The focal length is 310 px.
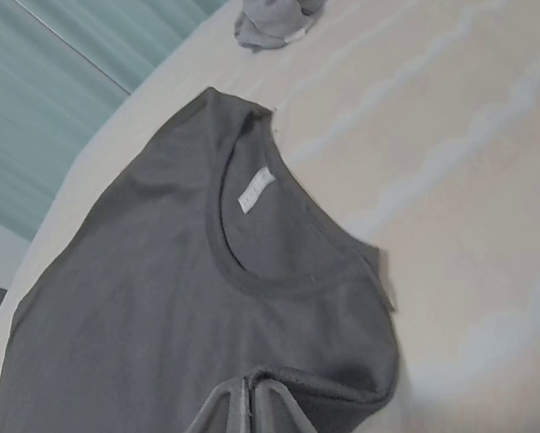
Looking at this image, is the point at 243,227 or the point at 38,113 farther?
the point at 38,113

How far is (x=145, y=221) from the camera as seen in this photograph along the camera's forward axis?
0.306m

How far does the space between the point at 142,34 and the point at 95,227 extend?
4.446 feet

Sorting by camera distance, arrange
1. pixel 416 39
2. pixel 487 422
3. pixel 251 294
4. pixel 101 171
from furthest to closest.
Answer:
pixel 101 171 > pixel 416 39 > pixel 251 294 > pixel 487 422

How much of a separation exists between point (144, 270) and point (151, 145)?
185 millimetres

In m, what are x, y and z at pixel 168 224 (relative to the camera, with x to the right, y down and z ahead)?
(-0.091, 0.007, 0.271)

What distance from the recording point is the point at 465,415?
8.0cm

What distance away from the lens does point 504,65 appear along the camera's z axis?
0.451ft

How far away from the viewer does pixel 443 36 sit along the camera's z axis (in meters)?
0.180

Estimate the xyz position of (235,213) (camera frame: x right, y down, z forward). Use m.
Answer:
(-0.023, -0.002, 0.210)

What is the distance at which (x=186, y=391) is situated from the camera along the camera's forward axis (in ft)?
0.482

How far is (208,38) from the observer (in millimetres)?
747

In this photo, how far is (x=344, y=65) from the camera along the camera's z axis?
237 millimetres

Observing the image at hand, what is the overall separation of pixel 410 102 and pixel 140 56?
5.318 feet

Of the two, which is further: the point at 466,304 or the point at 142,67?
the point at 142,67

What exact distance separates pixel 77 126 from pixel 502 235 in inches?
79.79

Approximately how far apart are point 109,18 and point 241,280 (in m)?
1.655

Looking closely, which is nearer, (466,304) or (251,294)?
(466,304)

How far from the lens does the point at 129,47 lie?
136.4cm

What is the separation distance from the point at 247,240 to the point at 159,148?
0.752 ft

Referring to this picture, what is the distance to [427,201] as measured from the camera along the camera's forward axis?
0.132m

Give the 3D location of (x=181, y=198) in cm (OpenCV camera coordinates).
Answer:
(-8.1, -1.7, 28.0)

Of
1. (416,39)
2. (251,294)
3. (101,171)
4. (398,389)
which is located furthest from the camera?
(101,171)
